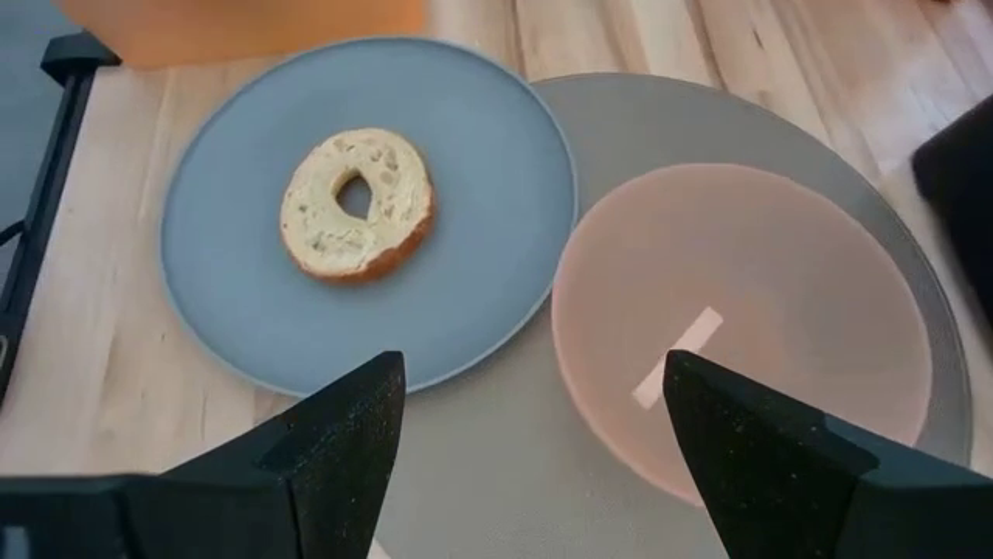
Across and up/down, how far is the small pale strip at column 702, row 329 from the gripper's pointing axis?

right by 11.2 centimeters, down by 7.5 centimeters

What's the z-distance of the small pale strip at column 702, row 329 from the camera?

29.9 centimeters

